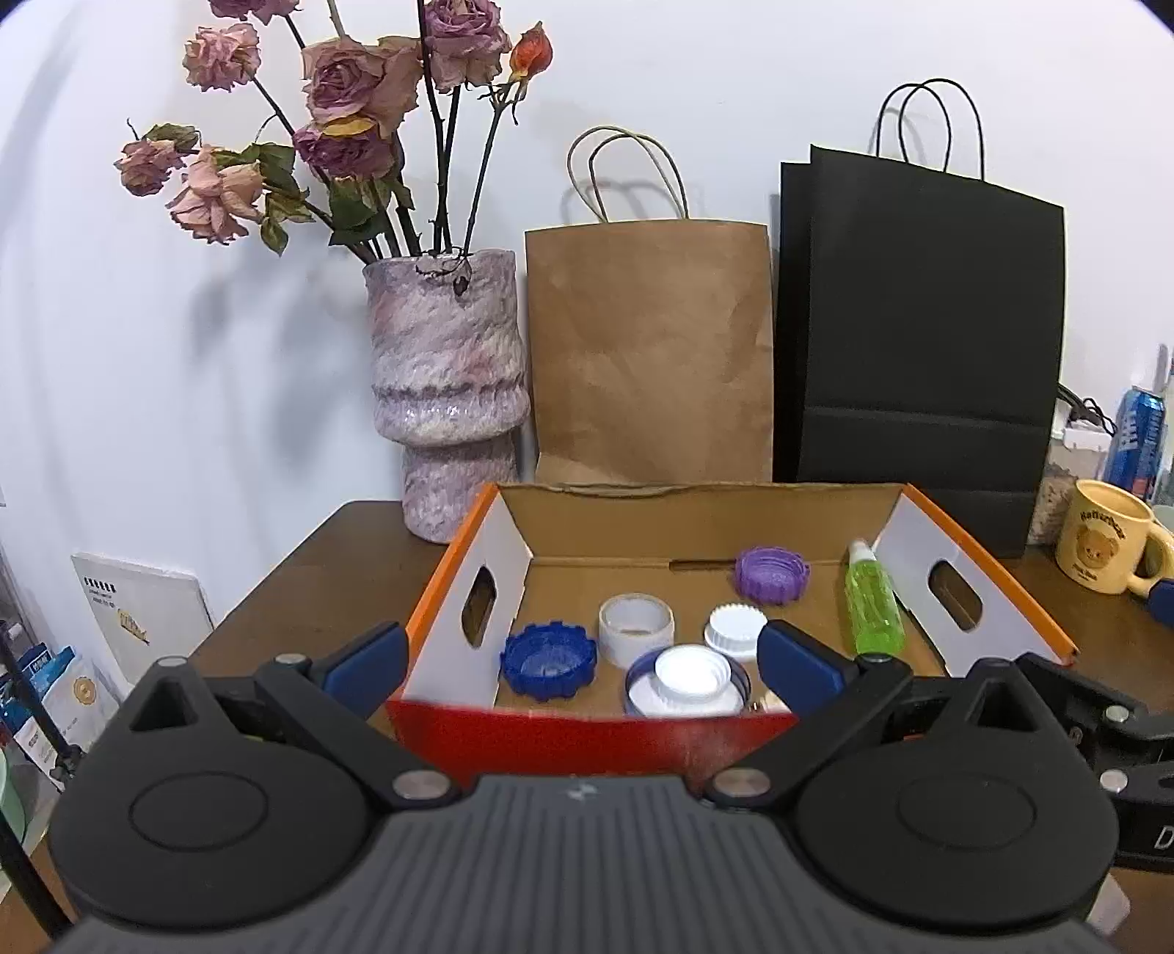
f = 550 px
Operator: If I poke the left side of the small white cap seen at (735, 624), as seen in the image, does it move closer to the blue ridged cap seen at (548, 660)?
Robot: no
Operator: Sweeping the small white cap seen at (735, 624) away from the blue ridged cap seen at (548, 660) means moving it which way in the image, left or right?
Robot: right
